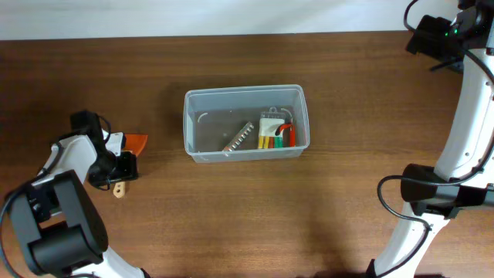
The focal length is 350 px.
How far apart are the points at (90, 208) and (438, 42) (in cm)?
62.5
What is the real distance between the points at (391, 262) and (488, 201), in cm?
22.9
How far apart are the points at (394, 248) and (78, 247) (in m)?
0.522
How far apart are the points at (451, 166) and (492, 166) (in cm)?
4.8
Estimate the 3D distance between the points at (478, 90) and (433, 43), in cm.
19.3
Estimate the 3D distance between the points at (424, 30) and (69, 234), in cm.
66.4
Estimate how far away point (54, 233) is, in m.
0.475
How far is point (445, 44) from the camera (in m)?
0.569
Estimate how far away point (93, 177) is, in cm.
83.2
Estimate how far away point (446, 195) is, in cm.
47.4
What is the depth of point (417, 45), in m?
0.644
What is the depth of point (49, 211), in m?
0.509
